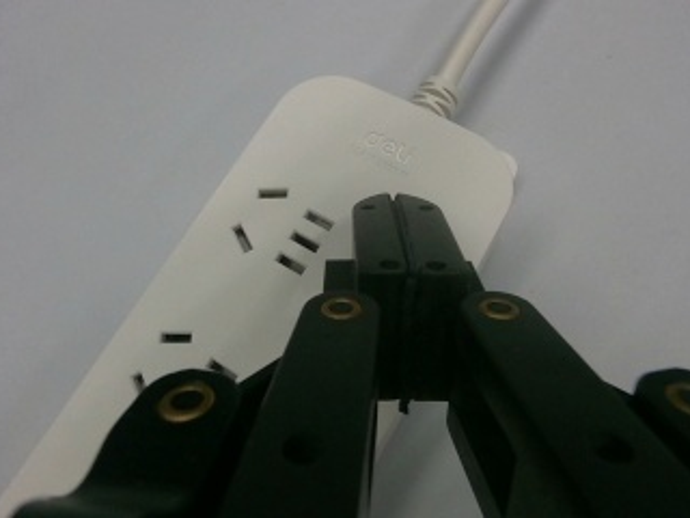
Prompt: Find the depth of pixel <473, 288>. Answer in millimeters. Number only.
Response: 83

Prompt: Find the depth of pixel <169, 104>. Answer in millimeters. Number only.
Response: 168

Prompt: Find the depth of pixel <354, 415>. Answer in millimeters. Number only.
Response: 55

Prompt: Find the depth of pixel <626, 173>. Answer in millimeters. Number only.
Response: 143

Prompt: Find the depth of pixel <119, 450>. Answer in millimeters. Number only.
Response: 54

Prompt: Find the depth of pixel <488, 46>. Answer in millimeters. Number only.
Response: 164

